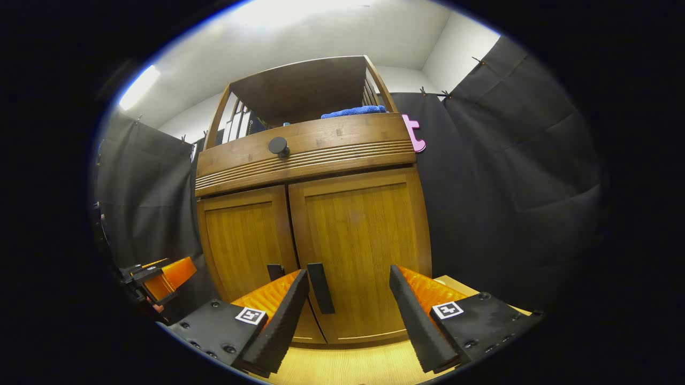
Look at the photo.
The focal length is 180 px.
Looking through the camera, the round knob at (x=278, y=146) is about 304 mm away.
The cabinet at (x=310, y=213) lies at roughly 326 mm from the camera.
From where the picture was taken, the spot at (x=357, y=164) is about 325 mm away.
